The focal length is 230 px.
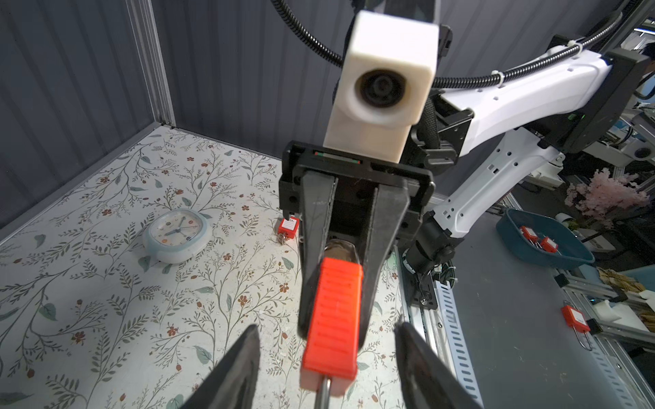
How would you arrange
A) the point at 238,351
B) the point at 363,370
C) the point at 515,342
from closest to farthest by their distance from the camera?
the point at 238,351, the point at 363,370, the point at 515,342

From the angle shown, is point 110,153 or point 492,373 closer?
point 492,373

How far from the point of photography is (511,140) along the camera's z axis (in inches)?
14.14

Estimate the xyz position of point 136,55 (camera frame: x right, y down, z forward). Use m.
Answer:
(-0.482, -0.353, 0.580)

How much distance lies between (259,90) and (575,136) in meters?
0.65

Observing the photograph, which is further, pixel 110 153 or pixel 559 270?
pixel 559 270

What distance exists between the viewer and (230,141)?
0.76m

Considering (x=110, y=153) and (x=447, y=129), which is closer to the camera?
(x=447, y=129)

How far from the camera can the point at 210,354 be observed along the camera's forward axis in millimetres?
346

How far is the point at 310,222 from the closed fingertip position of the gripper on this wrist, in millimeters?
51

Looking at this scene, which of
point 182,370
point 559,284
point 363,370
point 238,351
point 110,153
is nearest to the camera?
point 238,351

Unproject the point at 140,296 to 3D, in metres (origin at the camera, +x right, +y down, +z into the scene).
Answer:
(-0.304, 0.138, 0.372)

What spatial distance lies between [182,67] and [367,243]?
74.9 centimetres

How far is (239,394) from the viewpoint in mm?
75

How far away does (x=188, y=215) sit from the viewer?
1.505 feet

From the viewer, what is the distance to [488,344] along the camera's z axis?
0.47 m

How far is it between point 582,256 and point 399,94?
3.119ft

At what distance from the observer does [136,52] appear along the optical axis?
57.8 cm

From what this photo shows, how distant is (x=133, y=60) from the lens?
1.888 feet

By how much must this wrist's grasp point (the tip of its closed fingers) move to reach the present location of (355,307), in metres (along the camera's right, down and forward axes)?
(0.013, -0.010, 0.004)

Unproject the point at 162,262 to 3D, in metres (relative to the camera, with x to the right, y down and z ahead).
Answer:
(-0.299, 0.098, 0.415)

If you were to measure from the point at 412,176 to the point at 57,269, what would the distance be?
54.4cm

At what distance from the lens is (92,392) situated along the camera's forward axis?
0.950ft

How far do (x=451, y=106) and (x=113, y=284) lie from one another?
0.55 m

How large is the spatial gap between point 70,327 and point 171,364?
0.15 m

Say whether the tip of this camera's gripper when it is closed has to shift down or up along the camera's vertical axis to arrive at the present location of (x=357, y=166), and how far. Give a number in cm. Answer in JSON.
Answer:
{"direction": "up", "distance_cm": 7.3}

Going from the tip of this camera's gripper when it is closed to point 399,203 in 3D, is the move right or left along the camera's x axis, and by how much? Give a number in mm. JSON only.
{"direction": "right", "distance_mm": 41}
